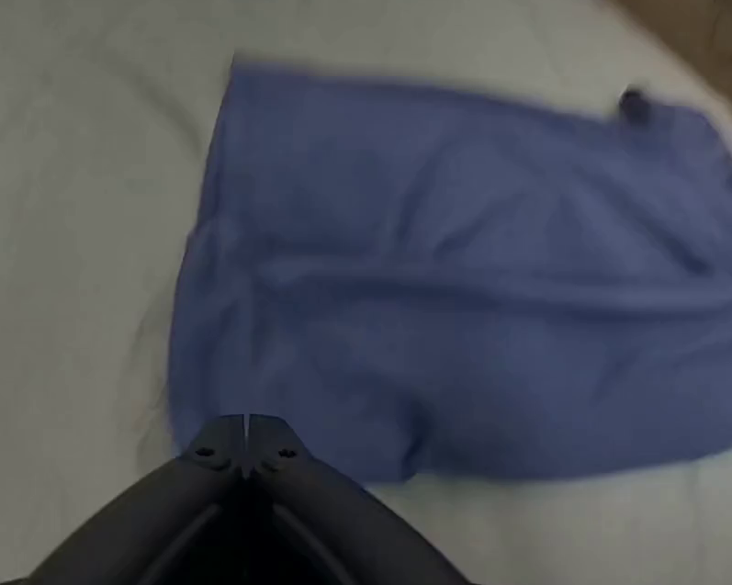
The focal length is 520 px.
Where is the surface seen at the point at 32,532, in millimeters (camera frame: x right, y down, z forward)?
(-126, 104, 169)

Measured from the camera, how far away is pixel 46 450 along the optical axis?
0.627 feet

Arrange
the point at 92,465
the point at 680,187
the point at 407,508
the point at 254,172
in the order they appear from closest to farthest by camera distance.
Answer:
the point at 92,465
the point at 407,508
the point at 254,172
the point at 680,187

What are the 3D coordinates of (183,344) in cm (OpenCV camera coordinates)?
(-8.6, 2.7, 24.0)

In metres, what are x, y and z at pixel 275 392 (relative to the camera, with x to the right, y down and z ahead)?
(-0.040, 0.046, 0.233)

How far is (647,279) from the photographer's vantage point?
35.6cm

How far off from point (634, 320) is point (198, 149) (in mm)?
315

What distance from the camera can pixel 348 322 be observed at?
0.882 ft

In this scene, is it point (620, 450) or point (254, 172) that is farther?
point (254, 172)

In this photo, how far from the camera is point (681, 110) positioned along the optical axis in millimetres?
554

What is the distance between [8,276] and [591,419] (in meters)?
0.320

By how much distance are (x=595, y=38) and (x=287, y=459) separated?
84.3 centimetres

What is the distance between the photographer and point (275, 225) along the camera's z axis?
0.301 meters

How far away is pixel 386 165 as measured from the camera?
36.2 cm

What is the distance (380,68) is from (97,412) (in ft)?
1.295

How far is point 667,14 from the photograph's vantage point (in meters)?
0.820

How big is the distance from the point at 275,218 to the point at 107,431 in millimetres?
158

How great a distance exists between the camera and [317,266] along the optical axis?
0.945ft

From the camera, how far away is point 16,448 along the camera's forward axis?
0.610 feet

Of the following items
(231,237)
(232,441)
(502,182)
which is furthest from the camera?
(502,182)

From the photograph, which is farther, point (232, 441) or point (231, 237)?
point (231, 237)

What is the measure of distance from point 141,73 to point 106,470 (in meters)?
0.325
